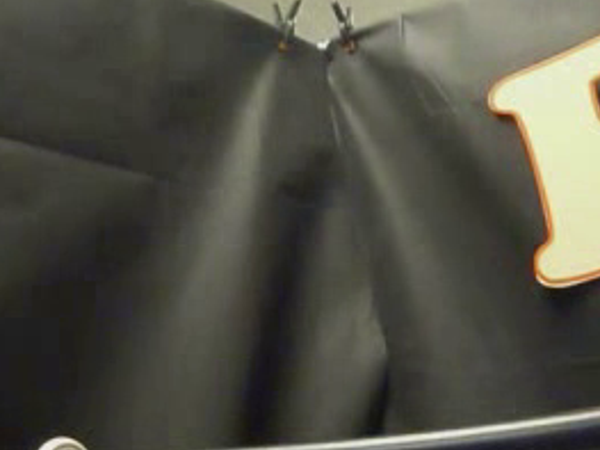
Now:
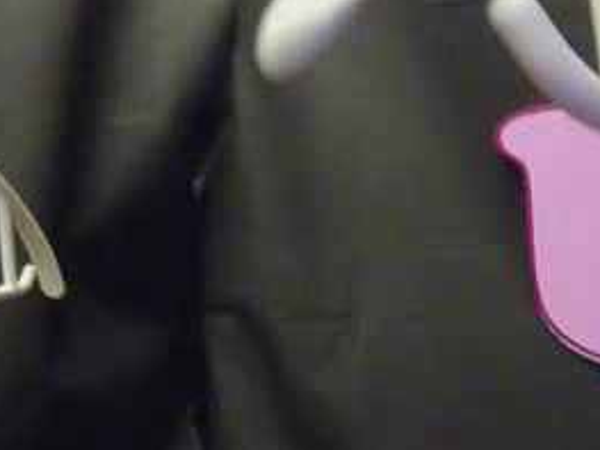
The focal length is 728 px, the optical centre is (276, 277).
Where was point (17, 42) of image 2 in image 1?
[193, 416]
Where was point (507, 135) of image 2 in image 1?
out of view
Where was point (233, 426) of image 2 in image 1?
out of view
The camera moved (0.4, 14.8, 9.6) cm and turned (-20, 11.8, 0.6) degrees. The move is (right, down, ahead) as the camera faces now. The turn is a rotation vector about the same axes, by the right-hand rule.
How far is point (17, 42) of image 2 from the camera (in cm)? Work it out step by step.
Match in image 1: (193, 416)
Lens distortion: too large to triangulate
Depth ≈ 59.0 cm
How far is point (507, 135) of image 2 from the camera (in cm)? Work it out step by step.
Match in image 1: out of view, so can't triangulate
Depth ≈ 67.0 cm
